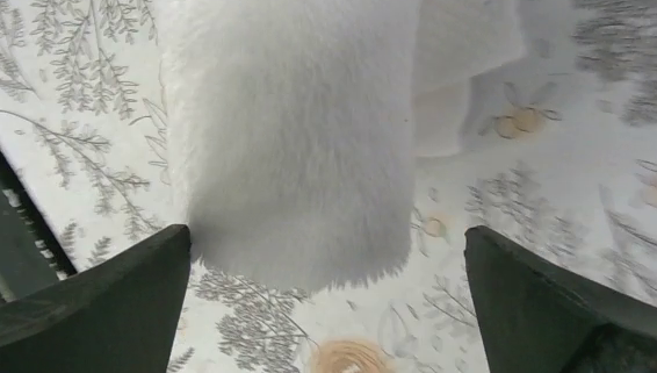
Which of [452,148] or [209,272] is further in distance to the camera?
[209,272]

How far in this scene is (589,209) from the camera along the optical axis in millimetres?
202

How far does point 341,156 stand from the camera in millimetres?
141

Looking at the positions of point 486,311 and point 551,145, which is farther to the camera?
point 551,145

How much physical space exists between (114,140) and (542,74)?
190mm

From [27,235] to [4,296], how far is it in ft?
0.148

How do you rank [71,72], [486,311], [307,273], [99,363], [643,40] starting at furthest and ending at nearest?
[71,72] → [643,40] → [307,273] → [486,311] → [99,363]

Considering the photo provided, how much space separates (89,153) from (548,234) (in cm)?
21.2

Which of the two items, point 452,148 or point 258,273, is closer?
point 258,273

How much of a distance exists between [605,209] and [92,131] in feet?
0.753

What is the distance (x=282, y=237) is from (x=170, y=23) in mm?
67

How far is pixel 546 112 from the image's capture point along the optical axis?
0.638ft

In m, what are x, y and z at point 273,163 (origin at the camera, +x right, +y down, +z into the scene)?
(-0.015, -0.007, 0.141)

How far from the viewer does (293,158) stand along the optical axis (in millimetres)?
141

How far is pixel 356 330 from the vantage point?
0.240m

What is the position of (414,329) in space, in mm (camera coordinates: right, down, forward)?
(40, 66, 234)

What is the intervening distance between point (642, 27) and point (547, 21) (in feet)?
0.108

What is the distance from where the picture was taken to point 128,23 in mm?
220

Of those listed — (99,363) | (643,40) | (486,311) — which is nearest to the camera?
(99,363)

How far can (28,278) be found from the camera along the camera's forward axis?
271mm

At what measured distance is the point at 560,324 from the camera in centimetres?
8.9

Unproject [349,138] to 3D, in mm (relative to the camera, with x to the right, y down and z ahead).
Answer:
(6, -13, 140)

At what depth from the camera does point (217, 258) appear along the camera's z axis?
0.152 m
